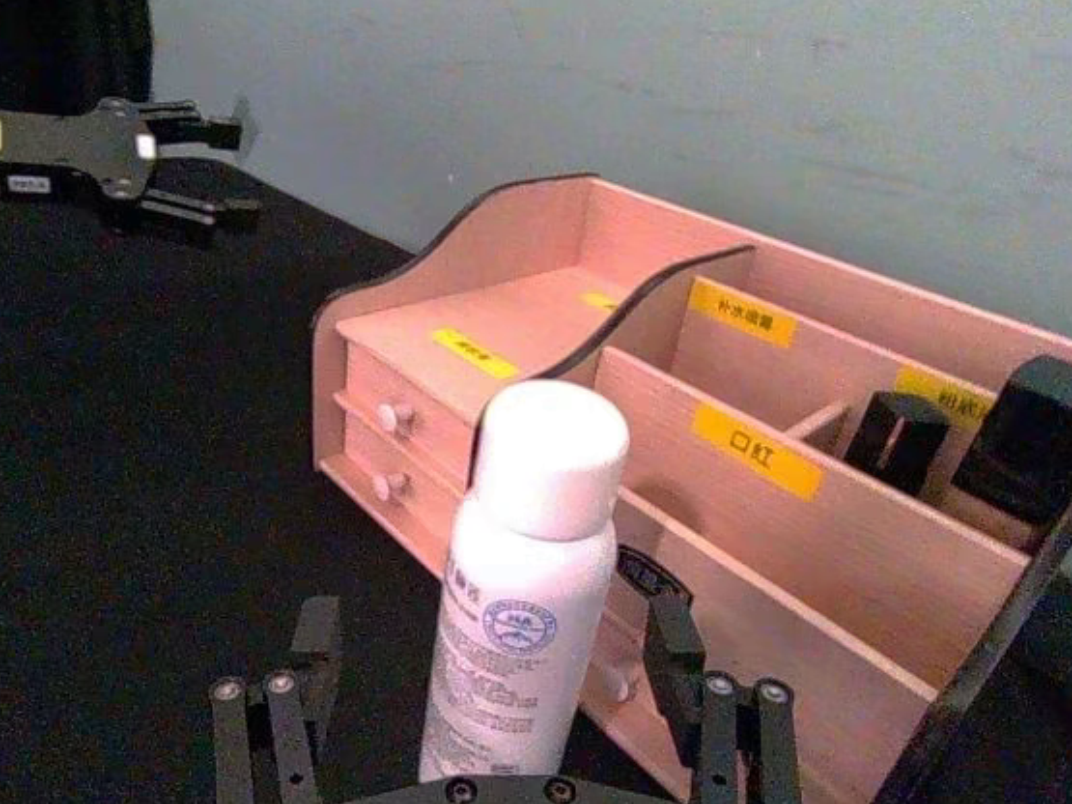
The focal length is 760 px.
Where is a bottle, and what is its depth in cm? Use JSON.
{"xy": [534, 547], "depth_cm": 18.2}
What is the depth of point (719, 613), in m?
0.231
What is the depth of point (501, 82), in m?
0.570
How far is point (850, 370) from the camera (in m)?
0.298
